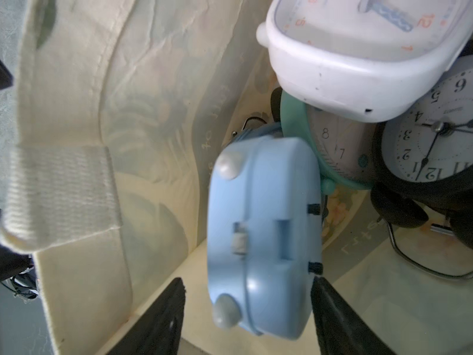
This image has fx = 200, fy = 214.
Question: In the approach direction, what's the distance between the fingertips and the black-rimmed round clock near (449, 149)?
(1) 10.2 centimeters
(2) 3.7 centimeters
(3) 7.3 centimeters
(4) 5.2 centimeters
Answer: 2

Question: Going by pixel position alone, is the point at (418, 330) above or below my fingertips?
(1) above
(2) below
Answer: 2

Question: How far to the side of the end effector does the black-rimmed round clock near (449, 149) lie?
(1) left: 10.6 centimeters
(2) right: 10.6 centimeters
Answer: 2

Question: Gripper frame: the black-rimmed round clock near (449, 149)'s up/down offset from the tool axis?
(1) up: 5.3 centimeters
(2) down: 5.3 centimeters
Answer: 1

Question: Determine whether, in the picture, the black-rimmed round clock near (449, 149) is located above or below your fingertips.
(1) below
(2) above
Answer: 2

